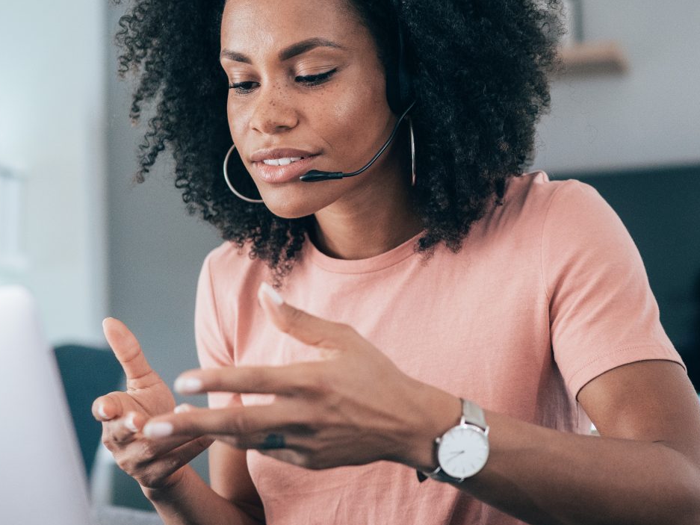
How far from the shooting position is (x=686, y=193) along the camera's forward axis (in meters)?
3.60

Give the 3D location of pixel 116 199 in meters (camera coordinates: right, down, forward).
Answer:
(-0.88, -0.24, 4.19)

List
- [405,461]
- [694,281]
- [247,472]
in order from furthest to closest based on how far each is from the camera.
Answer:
[694,281], [247,472], [405,461]

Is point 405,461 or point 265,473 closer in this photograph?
point 405,461

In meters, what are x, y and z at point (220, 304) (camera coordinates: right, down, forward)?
(-0.15, 0.05, 1.27)

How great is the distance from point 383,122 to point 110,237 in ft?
10.4

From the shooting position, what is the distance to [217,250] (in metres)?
1.28

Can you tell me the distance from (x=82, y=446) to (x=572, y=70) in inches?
81.6

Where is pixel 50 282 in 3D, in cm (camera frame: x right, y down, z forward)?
(-111, 8, 410)

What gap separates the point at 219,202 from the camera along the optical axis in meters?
1.36

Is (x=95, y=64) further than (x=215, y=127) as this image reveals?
Yes

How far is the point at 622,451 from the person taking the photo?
32.3 inches

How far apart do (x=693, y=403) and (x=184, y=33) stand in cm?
75

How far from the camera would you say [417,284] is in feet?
3.77

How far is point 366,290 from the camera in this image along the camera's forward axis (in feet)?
3.87

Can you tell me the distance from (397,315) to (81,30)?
3.29 m

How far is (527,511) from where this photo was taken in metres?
0.80

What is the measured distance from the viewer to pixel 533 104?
4.21ft

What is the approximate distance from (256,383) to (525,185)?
64 centimetres

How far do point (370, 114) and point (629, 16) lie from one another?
2.86m

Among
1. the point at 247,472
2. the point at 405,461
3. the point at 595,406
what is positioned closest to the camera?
the point at 405,461

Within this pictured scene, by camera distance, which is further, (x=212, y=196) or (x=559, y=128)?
(x=559, y=128)

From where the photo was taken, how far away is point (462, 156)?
1.16 meters
